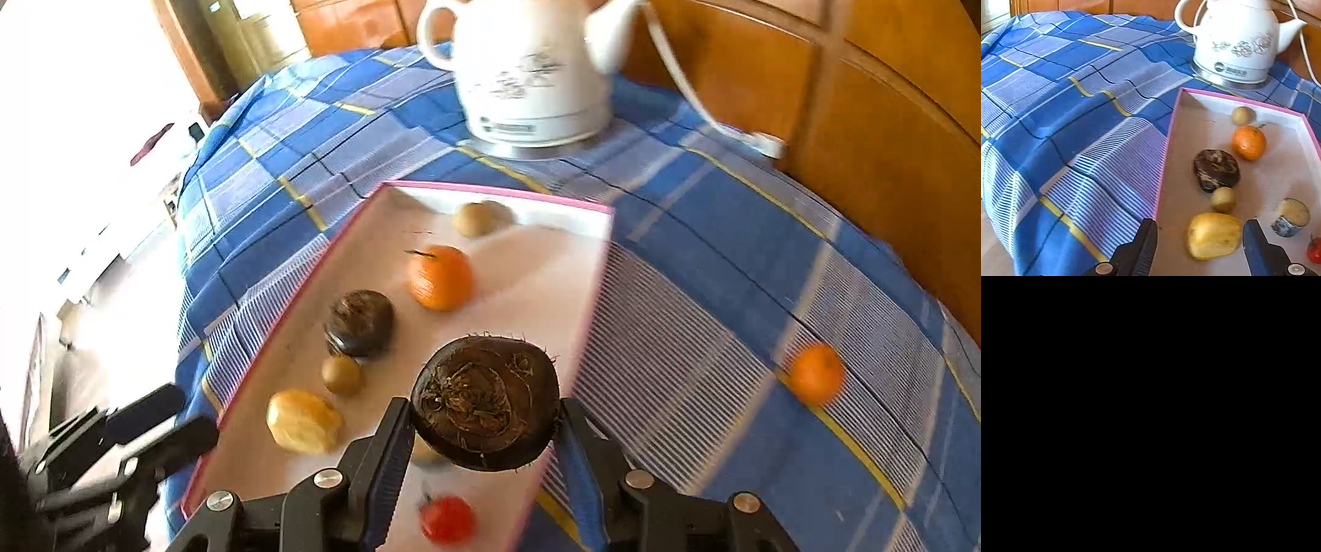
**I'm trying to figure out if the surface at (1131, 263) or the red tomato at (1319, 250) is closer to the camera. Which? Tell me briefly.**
It looks like the surface at (1131, 263) is nearer.

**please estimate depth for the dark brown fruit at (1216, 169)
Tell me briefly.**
It's 0.209 m away.

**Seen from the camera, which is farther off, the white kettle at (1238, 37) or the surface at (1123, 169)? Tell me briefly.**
The white kettle at (1238, 37), it's more distant.

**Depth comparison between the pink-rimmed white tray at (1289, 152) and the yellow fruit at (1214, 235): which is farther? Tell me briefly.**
The pink-rimmed white tray.

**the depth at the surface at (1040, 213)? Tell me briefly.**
The camera is 0.201 m from the surface at (1040, 213).

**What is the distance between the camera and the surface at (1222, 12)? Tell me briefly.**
Its depth is about 0.332 m.

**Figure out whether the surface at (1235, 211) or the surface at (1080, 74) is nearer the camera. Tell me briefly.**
Should be the surface at (1235, 211).

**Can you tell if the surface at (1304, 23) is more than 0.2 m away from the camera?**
Yep.

